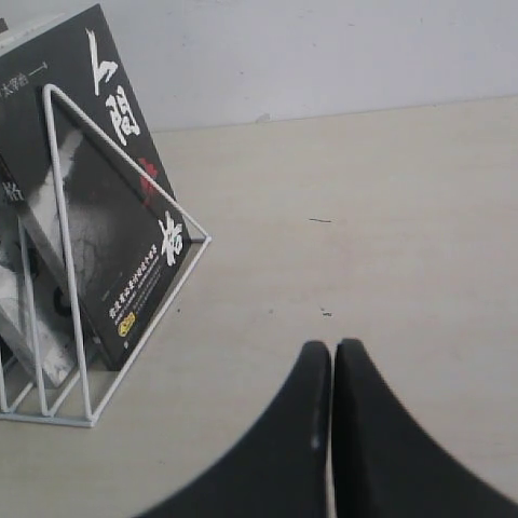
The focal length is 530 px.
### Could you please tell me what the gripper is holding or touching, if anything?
The gripper doesn't appear to be holding or touching anything.

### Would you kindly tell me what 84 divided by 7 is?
84 divided by 7 is 12.

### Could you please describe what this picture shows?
The picture shows dark-covered books leaning in a white wire rack on a pale wooden surface against a light wall, with dark gripper fingers at the bottom of the view.

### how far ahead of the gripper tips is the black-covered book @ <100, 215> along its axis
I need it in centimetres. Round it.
24 centimetres

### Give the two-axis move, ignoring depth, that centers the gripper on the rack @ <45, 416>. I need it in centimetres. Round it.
18 centimetres left, 15 centimetres down

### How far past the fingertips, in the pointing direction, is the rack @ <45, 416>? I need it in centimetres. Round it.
18 centimetres

